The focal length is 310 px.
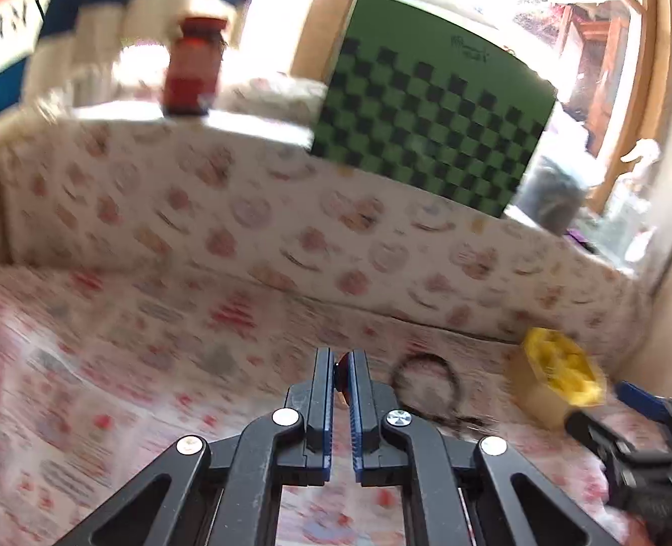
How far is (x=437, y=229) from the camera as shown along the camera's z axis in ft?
0.88

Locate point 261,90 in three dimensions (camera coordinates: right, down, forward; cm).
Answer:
(-8.2, -20.2, 29.2)

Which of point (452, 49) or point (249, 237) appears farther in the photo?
point (249, 237)

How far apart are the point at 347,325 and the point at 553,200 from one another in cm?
26.8

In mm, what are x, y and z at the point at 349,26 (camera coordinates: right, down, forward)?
(9, -162, 156)

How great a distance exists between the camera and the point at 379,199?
0.25 meters

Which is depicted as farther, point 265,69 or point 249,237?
point 265,69

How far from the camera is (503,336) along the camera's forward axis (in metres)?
0.35

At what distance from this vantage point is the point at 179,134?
21.7cm

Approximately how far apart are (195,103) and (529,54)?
87.7 centimetres

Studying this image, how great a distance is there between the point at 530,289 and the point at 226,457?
1.152 feet

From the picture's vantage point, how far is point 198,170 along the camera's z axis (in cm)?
23.6

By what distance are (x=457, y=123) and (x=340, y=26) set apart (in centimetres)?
22.9

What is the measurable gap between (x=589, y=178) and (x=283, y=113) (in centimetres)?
35.5

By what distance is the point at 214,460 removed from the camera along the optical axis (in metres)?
0.06

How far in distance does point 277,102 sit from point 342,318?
24.2 centimetres

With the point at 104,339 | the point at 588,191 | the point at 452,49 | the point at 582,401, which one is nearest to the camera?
the point at 452,49

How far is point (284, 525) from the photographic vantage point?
0.12m

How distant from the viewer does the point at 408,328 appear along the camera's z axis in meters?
0.31

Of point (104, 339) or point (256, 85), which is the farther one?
point (256, 85)

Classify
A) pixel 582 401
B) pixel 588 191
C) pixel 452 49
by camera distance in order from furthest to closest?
pixel 588 191 → pixel 582 401 → pixel 452 49

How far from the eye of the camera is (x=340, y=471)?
161 mm

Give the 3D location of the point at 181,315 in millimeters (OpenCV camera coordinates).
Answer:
(-130, 36, 235)
